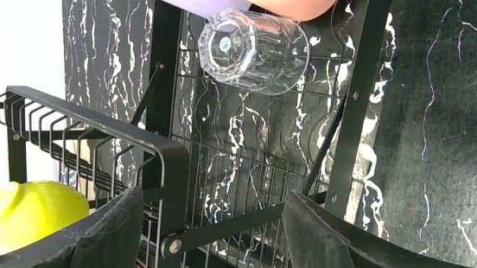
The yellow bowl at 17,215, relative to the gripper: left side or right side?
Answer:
left
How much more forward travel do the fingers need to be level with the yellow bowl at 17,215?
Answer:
roughly 6.4 cm
